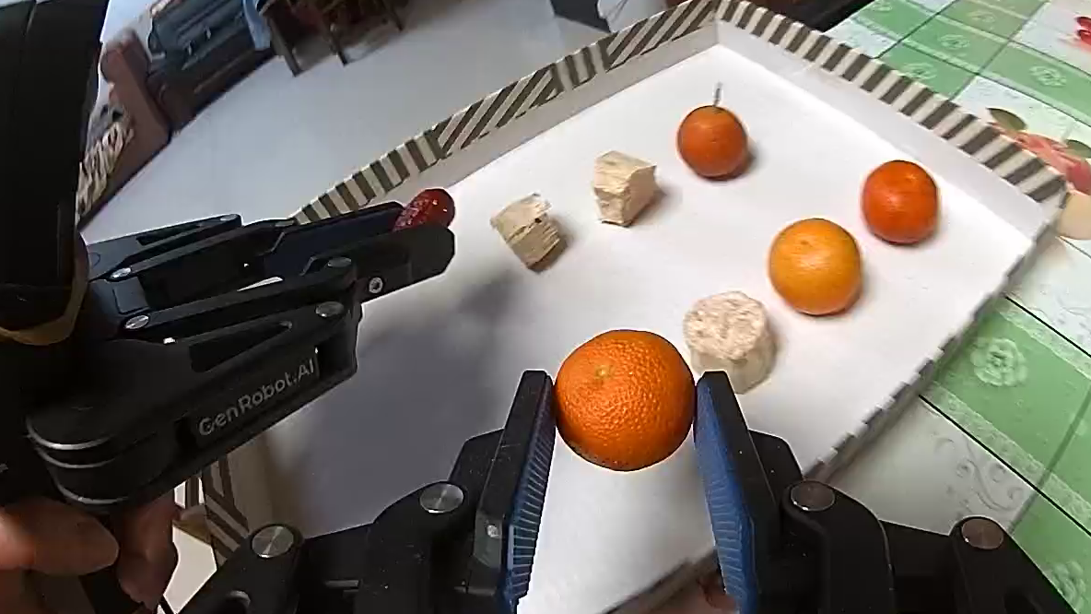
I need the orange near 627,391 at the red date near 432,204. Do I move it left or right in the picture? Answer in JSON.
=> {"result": "left"}
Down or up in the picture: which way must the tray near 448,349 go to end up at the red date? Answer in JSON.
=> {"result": "up"}
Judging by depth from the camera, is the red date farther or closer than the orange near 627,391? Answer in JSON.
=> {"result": "farther"}
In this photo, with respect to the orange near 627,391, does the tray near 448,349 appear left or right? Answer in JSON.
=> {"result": "left"}
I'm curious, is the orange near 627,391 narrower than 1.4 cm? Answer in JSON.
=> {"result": false}
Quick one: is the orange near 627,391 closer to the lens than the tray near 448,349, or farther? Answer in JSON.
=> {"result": "closer"}
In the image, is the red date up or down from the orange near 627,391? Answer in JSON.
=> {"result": "up"}
